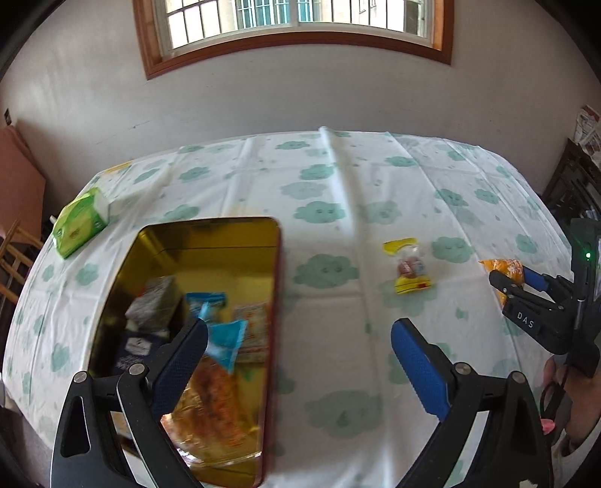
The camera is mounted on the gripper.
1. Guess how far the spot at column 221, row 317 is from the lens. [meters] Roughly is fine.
0.22 m.
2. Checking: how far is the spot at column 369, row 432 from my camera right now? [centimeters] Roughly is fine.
14 cm.
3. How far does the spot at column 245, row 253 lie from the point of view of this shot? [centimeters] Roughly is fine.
26 cm.
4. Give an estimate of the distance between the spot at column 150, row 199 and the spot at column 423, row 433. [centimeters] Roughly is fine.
50 cm.
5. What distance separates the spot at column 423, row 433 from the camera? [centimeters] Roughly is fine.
13 cm.
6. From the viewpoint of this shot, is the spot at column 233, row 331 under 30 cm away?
Yes.
